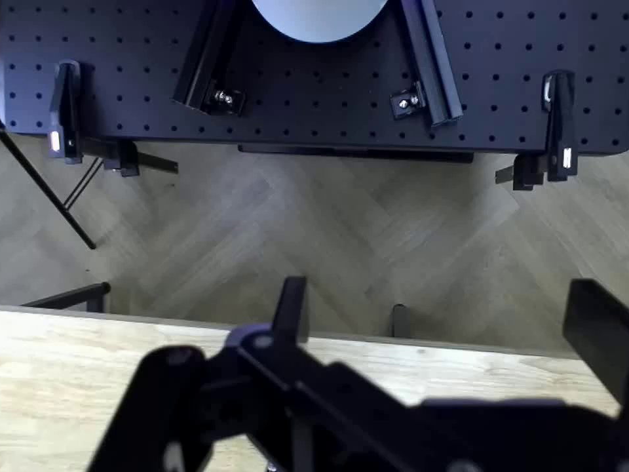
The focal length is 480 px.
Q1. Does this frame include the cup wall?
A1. nope

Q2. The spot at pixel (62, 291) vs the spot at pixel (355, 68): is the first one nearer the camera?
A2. nope

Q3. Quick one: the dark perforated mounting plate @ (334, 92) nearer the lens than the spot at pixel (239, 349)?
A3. nope

